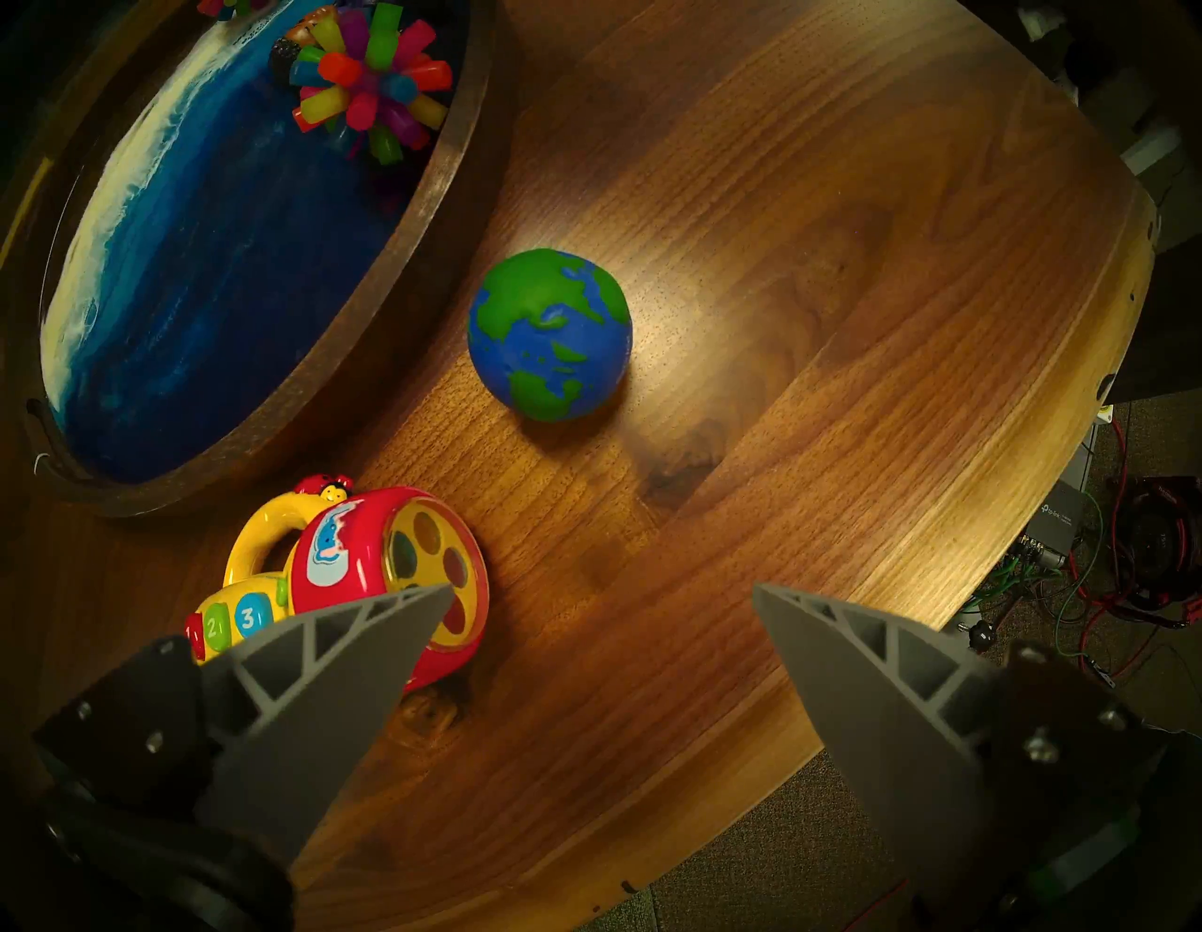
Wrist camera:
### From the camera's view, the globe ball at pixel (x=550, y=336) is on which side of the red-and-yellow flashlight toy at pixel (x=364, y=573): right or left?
Right.

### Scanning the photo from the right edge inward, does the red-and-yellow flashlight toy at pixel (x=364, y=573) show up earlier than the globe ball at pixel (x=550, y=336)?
No.

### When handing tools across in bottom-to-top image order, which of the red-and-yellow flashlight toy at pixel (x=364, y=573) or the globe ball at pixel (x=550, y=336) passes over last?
The globe ball.

